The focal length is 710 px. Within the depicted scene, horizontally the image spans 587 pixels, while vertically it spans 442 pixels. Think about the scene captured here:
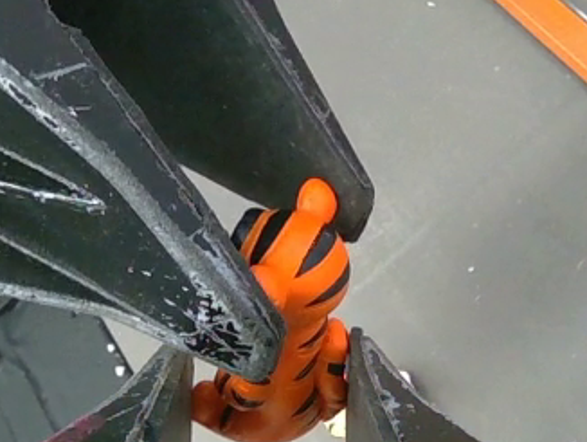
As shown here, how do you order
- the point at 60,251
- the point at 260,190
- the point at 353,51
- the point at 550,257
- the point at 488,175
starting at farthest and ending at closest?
the point at 353,51 > the point at 488,175 > the point at 550,257 > the point at 260,190 > the point at 60,251

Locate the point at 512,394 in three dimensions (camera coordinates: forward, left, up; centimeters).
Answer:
(34.1, -10.7, -8.5)

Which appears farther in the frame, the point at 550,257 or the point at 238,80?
the point at 550,257

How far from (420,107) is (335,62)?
0.07 m

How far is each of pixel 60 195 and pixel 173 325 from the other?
2.7cm

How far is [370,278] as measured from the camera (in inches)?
15.40

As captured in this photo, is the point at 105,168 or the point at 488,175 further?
the point at 488,175

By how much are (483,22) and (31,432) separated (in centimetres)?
37.5

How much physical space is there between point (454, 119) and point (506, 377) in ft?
0.48

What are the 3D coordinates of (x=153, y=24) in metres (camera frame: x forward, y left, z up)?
(0.131, 0.026, 0.036)

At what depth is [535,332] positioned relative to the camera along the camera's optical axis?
347 mm

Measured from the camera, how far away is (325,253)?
0.12 metres

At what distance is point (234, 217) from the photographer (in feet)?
1.44

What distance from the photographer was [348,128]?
16.87 inches

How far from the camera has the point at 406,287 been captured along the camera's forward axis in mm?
381

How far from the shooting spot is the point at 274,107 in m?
0.13

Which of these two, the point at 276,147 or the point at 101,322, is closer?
the point at 276,147

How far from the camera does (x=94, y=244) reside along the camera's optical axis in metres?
0.11

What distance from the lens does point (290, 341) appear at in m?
0.12

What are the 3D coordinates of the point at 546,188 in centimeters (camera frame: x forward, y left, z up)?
(36.9, -13.2, 1.7)

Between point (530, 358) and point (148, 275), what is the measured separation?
0.916ft

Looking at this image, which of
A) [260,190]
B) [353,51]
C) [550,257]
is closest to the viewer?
[260,190]

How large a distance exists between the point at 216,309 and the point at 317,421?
0.077 feet
